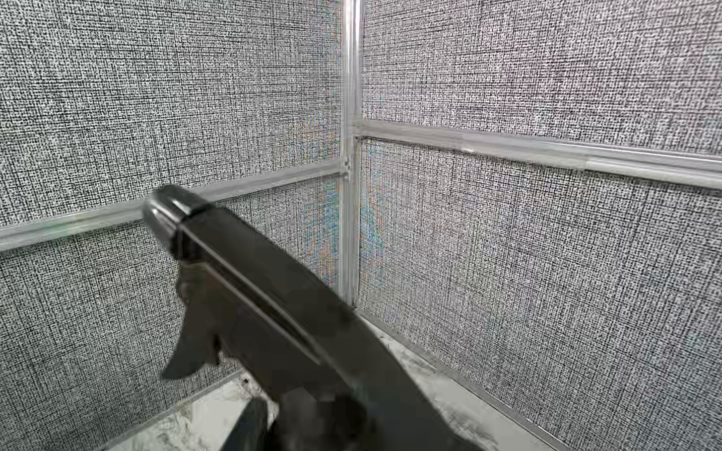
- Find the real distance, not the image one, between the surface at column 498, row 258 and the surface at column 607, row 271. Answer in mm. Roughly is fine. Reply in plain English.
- Measured in 3D, the distance from the surface at column 498, row 258 to the surface at column 607, row 271 is 162 millimeters.
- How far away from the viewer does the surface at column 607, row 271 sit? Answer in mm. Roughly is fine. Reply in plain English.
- The surface at column 607, row 271 sits 551 millimeters from the camera.
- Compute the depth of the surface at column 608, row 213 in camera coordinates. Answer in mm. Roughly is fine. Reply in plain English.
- As far as I can tell, the surface at column 608, row 213 is 533 millimeters from the camera.
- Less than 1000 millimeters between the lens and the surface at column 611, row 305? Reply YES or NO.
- YES
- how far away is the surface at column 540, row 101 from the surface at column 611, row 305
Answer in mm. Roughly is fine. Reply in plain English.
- The distance of the surface at column 611, row 305 from the surface at column 540, row 101 is about 309 millimeters.
